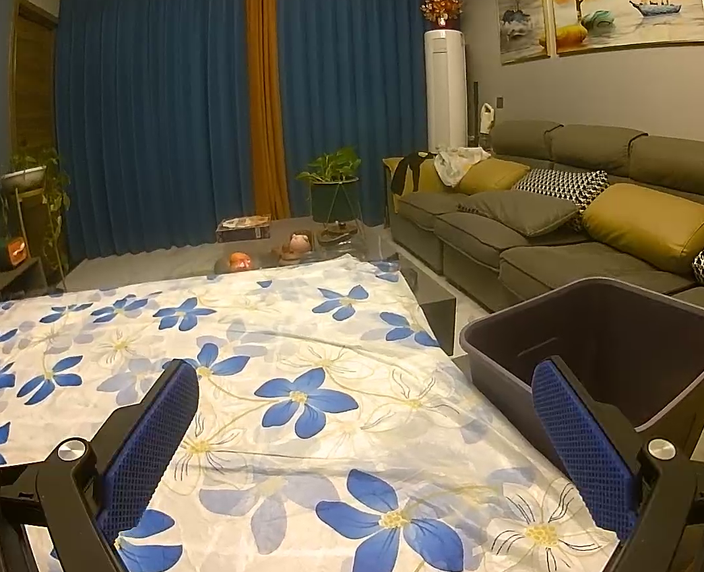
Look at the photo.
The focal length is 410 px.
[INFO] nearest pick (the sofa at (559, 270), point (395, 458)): point (395, 458)
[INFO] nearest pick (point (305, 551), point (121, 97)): point (305, 551)
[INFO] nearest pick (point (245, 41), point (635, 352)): point (635, 352)
